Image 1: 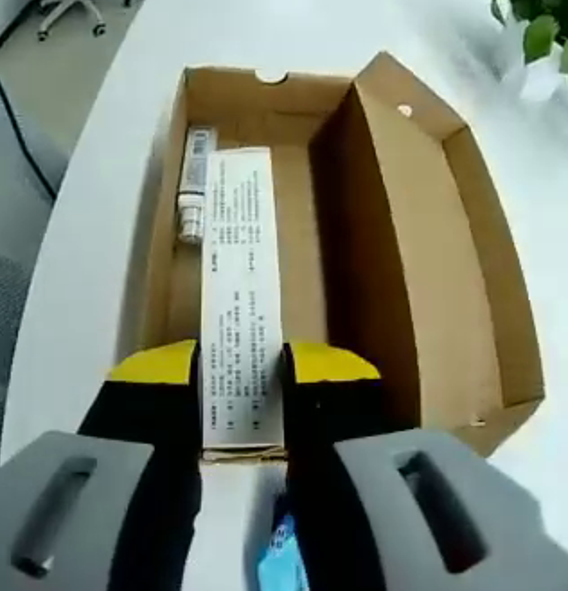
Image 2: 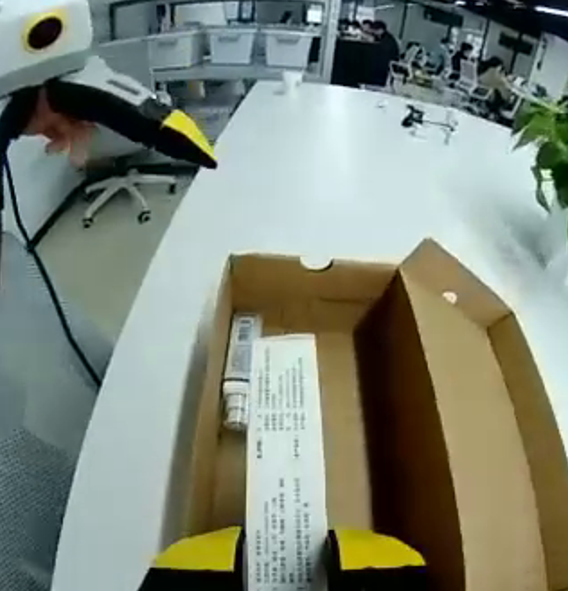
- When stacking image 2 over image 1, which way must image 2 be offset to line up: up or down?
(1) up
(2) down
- (1) up
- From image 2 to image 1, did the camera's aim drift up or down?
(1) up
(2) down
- (2) down
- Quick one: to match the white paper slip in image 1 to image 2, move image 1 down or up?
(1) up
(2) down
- (2) down
